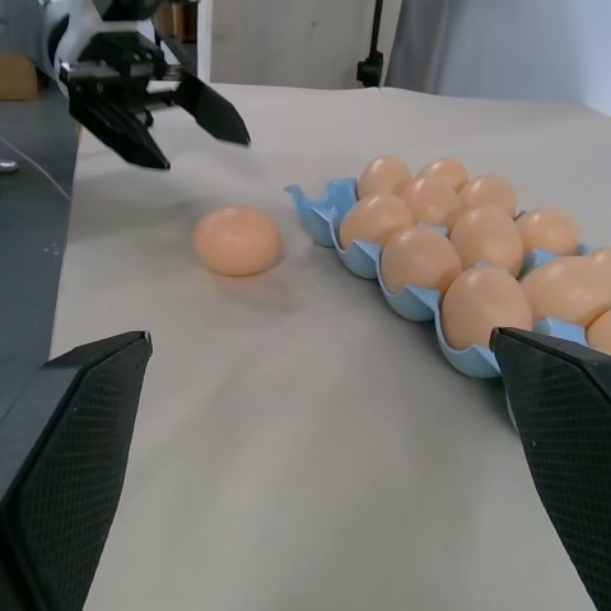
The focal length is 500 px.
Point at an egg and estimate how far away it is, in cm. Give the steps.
Pixel: (238, 239)
Opposite edges: (194, 241), (281, 241)
Apparent size = 281 - 194 = 87 px
Real size ≈ 5.1 cm
Distance = focal length · real size / apparent size = 500 · 5.1 / 87 = 29.3 cm
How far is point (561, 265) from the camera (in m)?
0.246
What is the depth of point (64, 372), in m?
0.073
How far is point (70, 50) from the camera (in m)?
0.304
